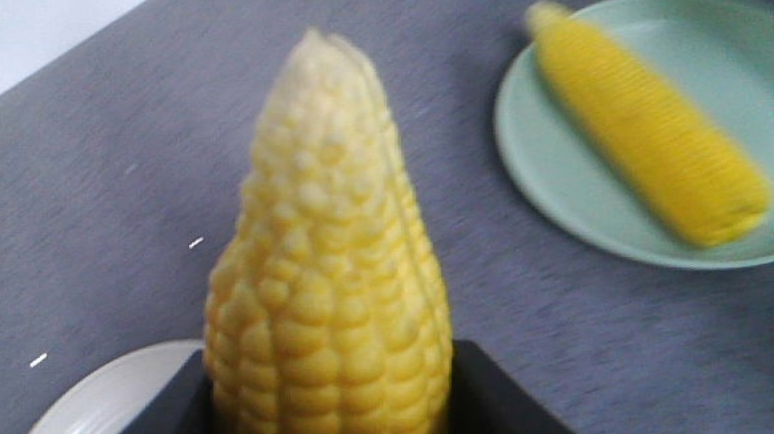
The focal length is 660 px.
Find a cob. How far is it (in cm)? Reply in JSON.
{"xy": [328, 328], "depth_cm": 8.5}
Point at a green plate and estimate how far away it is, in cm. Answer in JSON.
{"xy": [710, 39], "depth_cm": 40.7}
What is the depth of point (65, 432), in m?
0.361
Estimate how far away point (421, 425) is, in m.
0.093
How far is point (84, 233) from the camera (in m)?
0.448
